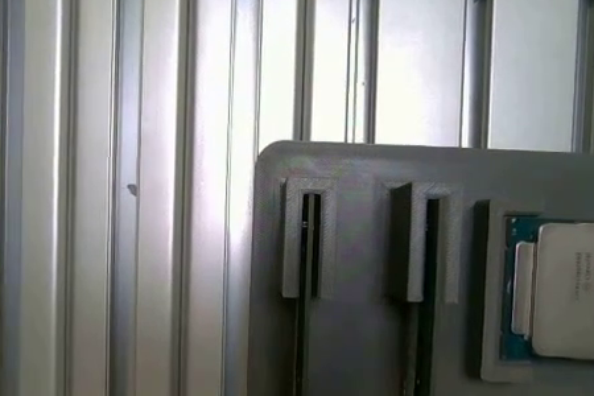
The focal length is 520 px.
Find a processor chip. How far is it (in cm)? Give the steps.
Position in the image: (588, 283)
Opposite edges: (585, 359), (589, 223)
Size in the image = √((589 − 585)² + (359 − 223)²) = 136 px
Physical size ≈ 4.2 cm
Depth = focal length × physical size / size in the image = 520 × 4.2 / 136 = 16.1 cm
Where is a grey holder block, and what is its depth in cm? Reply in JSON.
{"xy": [297, 186], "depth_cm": 15.3}
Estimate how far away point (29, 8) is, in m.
0.17
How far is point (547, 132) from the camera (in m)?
0.18
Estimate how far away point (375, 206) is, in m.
0.17
